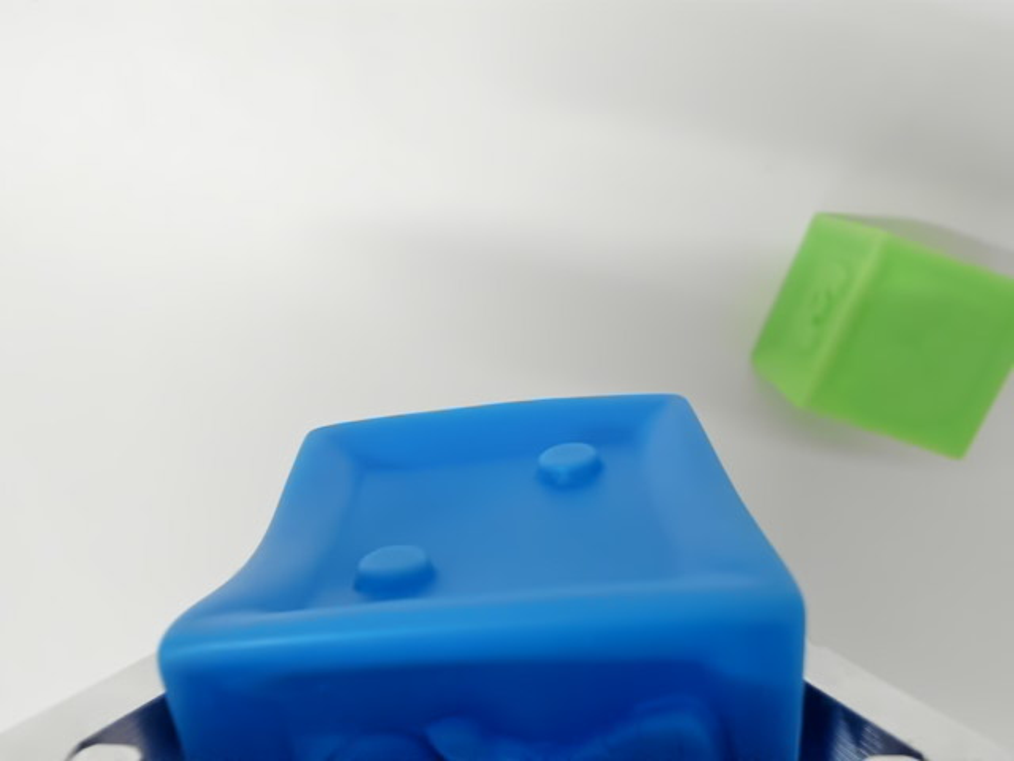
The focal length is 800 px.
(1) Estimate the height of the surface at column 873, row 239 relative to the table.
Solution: 1.9 inches
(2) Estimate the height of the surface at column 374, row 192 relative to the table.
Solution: 0.0 inches
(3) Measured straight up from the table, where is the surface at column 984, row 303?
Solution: 2.1 inches
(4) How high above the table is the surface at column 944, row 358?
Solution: 2.1 inches
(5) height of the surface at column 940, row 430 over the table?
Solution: 2.0 inches
